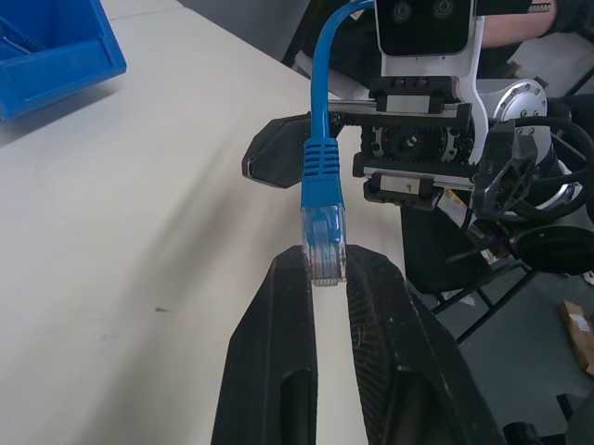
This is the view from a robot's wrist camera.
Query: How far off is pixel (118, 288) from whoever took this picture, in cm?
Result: 18.9 cm.
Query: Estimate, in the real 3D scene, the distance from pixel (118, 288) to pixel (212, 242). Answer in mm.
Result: 69 mm.
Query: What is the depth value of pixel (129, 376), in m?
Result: 0.163 m.
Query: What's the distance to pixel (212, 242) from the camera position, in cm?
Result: 24.3 cm.
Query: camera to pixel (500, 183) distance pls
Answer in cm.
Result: 14.7 cm.
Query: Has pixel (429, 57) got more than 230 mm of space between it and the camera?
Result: No.
